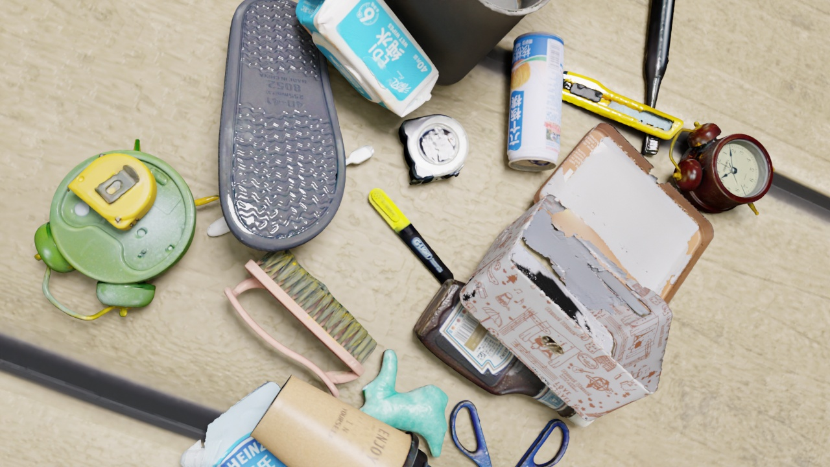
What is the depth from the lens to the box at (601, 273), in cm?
59.0
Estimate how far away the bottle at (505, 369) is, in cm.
58.6
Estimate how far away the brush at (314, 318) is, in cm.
54.8
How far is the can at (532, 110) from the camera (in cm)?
61.7
